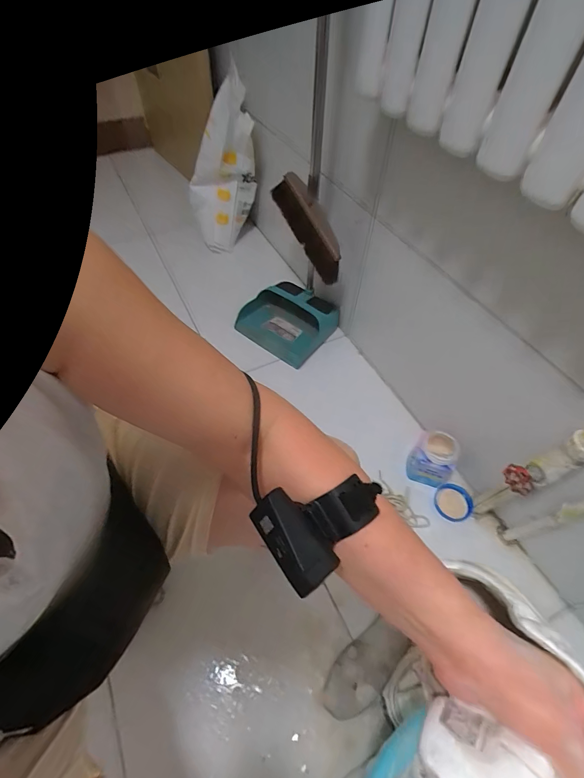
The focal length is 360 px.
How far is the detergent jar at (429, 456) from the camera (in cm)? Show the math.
Endpoints: (434, 431), (434, 488)
True span ≈ 12.5 cm
Apparent span = 488 − 431 = 57 px
Distance = focal length × true span ÷ apparent span = 360 × 12.5 ÷ 57 = 78.9 cm
